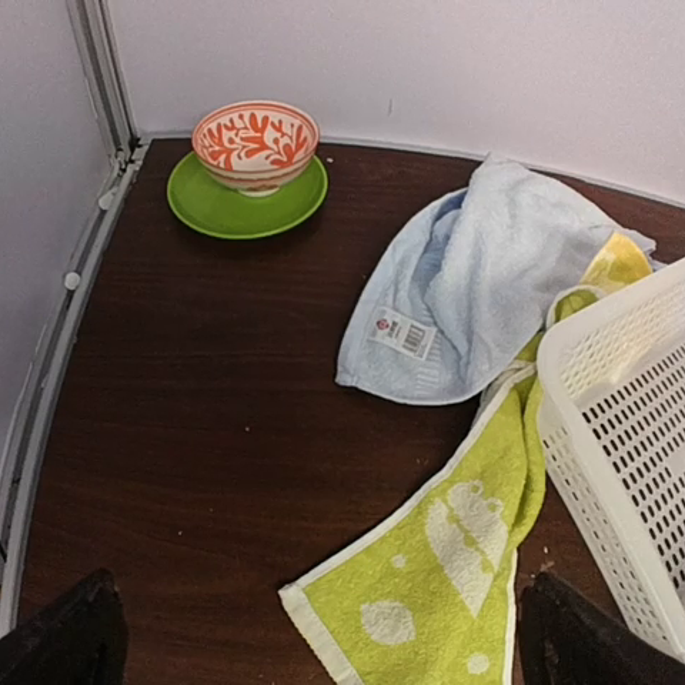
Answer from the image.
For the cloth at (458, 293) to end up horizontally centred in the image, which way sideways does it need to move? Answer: left
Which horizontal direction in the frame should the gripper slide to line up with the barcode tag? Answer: right
